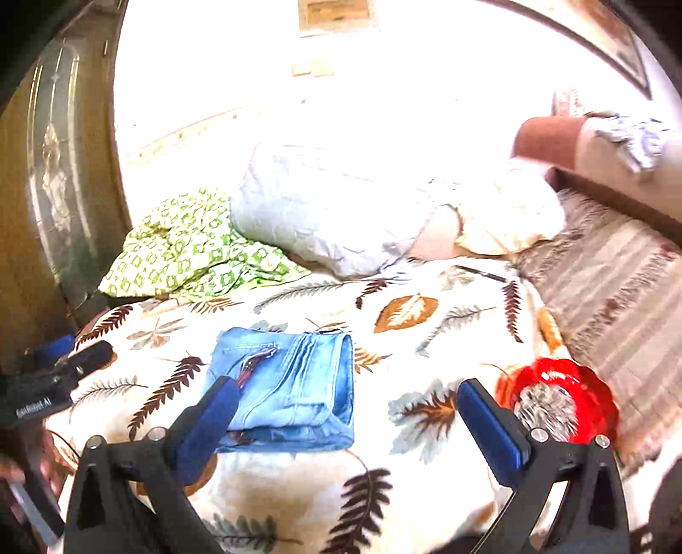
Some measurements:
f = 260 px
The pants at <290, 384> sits 12 inches from the camera.
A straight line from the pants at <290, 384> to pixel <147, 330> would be 18 inches long.
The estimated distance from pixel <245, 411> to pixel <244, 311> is 14 inches.
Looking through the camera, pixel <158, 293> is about 24 inches away.
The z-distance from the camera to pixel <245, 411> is 10 inches.
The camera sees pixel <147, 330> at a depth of 20 inches.
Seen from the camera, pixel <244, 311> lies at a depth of 23 inches.
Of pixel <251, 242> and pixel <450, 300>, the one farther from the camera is pixel <251, 242>.
